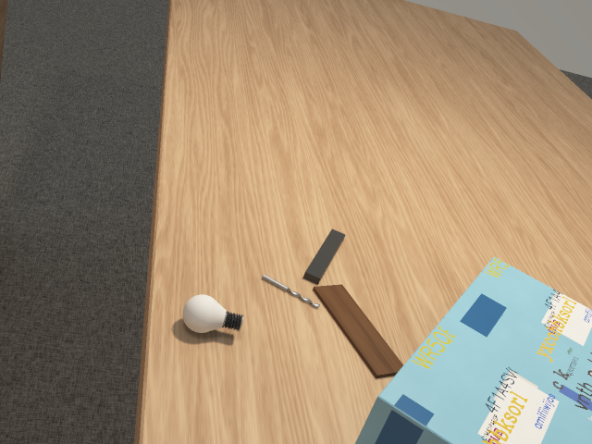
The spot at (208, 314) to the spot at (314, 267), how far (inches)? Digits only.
6
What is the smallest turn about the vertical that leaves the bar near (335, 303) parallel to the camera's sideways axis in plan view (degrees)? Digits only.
63
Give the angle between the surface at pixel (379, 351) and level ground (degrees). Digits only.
0
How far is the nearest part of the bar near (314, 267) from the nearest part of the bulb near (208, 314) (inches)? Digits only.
4
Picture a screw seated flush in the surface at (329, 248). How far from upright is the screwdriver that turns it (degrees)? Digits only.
1
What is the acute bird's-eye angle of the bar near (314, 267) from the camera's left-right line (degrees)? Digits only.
72
